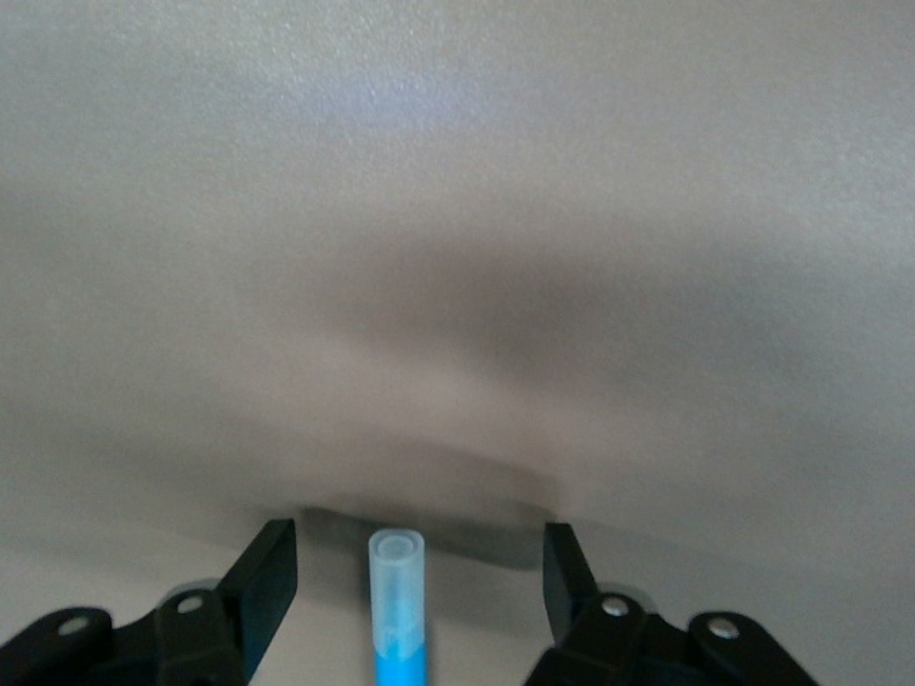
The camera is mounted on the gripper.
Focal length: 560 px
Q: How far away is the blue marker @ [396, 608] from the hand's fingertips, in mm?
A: 19
